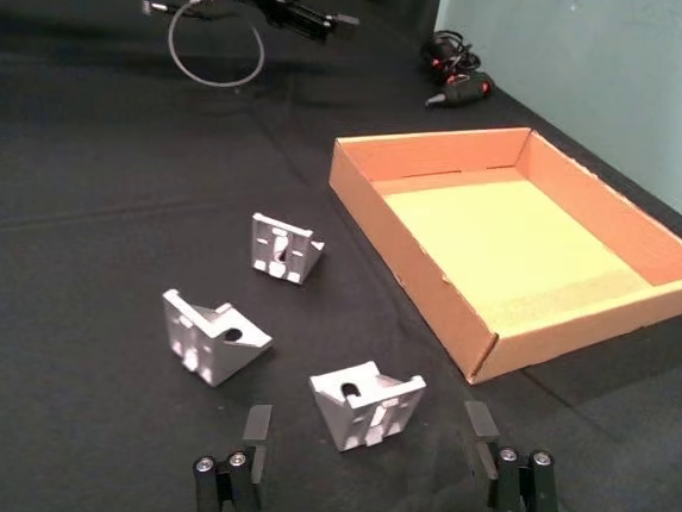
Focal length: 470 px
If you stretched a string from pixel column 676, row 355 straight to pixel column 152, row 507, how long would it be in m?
~0.316 m

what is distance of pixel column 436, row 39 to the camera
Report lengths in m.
0.591 m or so.

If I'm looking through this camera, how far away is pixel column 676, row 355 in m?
It's 0.303 m away.

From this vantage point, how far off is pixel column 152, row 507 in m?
Its depth is about 0.183 m.

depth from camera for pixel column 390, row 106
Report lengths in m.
Roughly 0.518 m from the viewpoint.

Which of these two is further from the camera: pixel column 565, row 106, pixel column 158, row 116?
It's pixel column 565, row 106.

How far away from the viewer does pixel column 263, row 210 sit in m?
Approximately 0.339 m.

